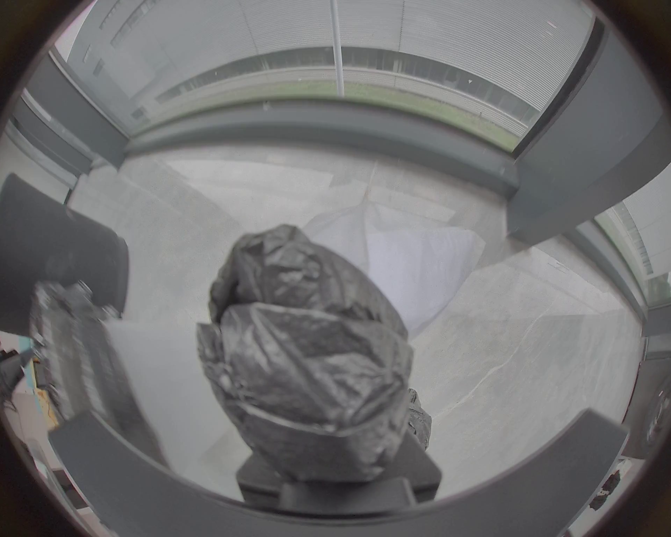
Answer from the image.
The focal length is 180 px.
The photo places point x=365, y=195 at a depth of 28.0 cm.
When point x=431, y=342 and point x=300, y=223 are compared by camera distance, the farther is point x=300, y=223.
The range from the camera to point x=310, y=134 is 29.9 cm.
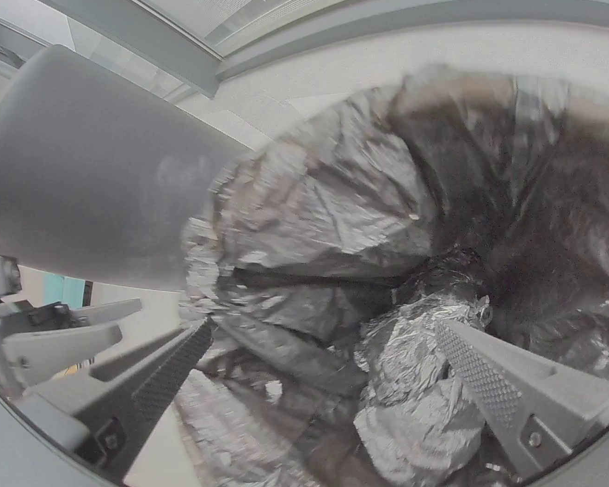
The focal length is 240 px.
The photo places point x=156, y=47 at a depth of 61.5 cm.
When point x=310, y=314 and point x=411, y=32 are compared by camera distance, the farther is point x=411, y=32.
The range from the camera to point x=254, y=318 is 11.9 cm.
